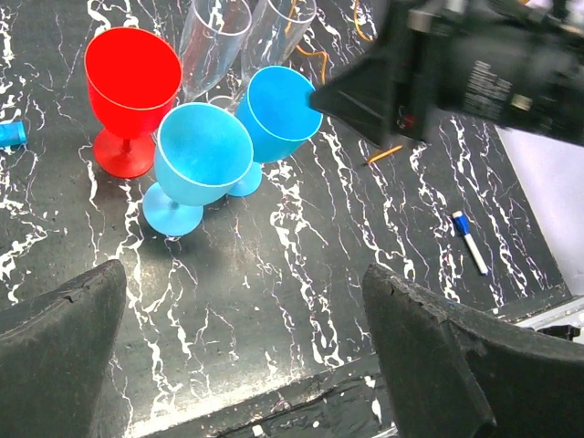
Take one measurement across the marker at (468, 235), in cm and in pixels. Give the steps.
Physical span: about 11.1 cm
Opposite edges: (456, 211), (487, 272)
Span in the image = sqrt((487 - 456)^2 + (272 - 211)^2) = 68 px
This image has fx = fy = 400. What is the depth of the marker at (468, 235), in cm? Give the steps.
Depth = focal length * physical span / span in the image = 400 * 11.1 / 68 = 65.3 cm
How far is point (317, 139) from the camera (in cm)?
60.4
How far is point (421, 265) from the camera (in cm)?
60.1
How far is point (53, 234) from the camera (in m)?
0.432
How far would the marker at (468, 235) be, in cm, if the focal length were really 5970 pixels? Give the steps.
Depth = focal length * physical span / span in the image = 5970 * 11.1 / 68 = 974.5 cm
